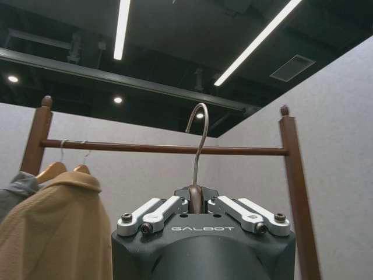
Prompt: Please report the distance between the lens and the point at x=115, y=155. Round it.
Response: 231 centimetres

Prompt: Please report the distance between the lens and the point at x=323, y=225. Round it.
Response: 130 centimetres

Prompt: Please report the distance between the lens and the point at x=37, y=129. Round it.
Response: 65 centimetres

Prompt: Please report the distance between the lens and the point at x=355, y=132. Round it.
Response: 122 centimetres

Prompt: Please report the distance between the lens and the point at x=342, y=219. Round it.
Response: 121 centimetres

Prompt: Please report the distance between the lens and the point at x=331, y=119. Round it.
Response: 135 centimetres

